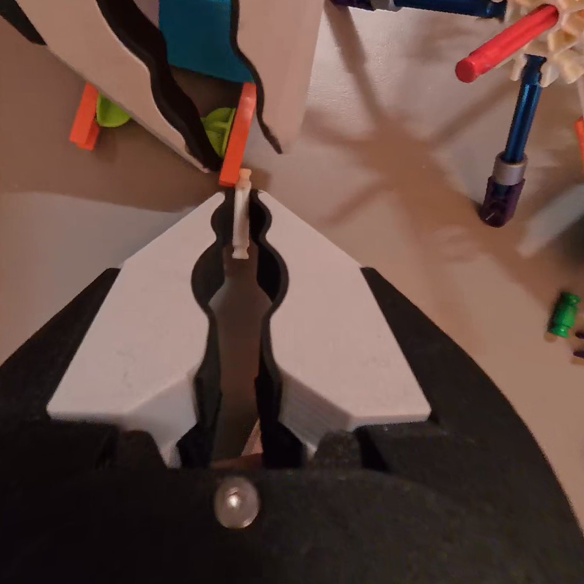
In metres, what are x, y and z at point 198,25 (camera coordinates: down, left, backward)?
(-0.099, 0.034, -0.128)

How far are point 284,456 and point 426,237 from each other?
0.336ft

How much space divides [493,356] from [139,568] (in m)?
0.163

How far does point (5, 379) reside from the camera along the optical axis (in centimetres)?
6.5

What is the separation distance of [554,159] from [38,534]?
202mm

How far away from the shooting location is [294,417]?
0.255ft

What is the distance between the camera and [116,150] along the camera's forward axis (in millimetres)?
139

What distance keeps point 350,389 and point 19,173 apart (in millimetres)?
144

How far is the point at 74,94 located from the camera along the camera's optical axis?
0.133 m

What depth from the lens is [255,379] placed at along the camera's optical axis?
0.162 m

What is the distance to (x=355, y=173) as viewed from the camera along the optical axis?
157 millimetres

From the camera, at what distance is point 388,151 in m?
0.158

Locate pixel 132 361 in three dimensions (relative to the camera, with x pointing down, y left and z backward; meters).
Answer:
(0.012, 0.029, -0.071)

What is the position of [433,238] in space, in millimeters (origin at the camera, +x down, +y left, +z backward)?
(-23, -56, -167)

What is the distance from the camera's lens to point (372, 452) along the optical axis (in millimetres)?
66

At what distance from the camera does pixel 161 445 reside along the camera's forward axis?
0.245 feet
